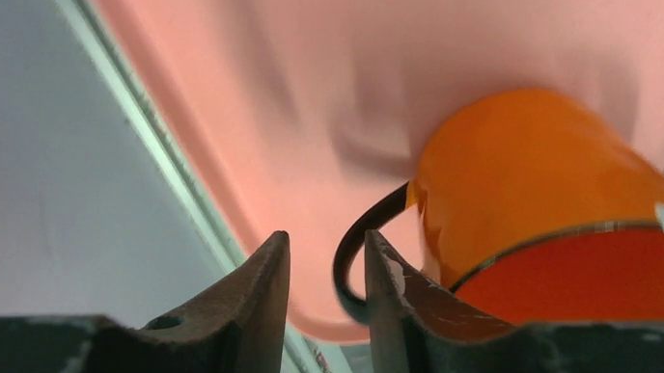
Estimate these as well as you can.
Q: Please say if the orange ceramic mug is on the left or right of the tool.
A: Right
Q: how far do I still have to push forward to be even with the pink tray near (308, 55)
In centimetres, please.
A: ~6.5 centimeters
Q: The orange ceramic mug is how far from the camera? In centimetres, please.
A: ~11.1 centimeters
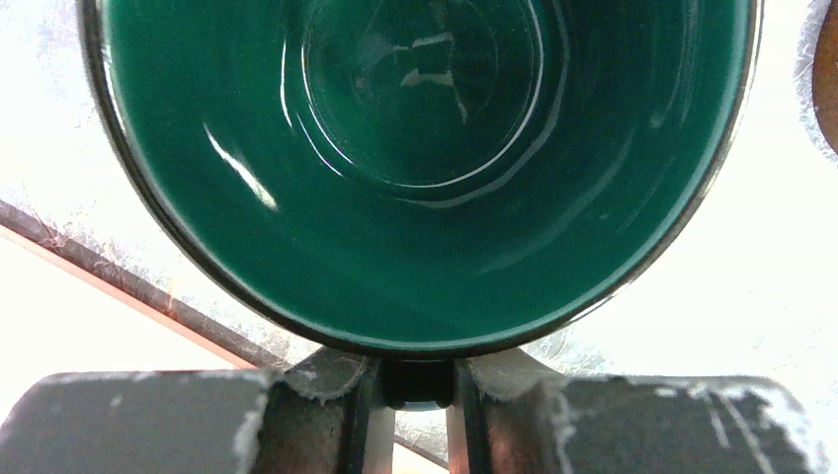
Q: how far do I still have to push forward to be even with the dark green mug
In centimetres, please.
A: ~2.7 centimeters
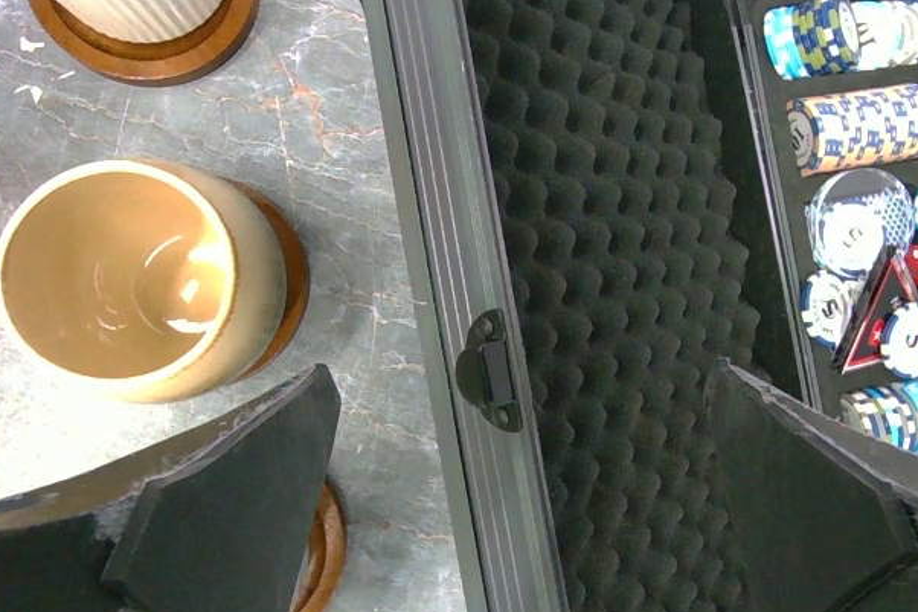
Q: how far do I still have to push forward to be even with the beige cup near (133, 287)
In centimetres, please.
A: ~11.8 centimeters
